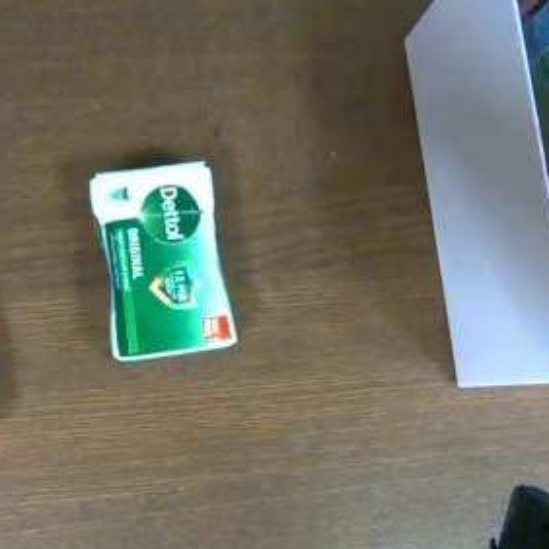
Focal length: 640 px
Query: Does the green-and-white Dettol pack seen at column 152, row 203 appear somewhere other than left of the photo's centre?
Result: no
Query: To reach the green-and-white Dettol pack from the image centre, should the gripper move away from or towards the image's left edge?
Result: towards
